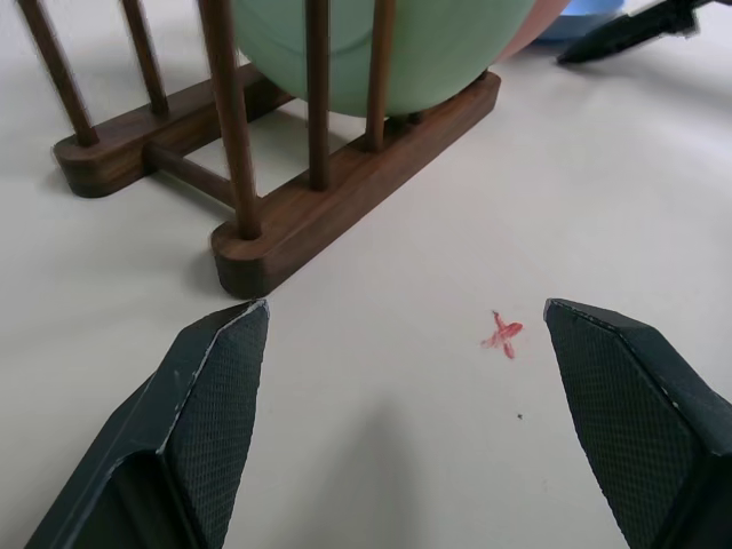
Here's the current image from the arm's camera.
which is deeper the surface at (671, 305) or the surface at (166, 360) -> surface at (671, 305)
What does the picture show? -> A dark wooden rack holding a pale green dish stands on a white surface marked with a small red cross, seen between two dark gripper fingers.
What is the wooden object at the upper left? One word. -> Rack
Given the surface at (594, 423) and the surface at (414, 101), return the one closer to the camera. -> surface at (594, 423)
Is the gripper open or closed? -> The gripper is open.
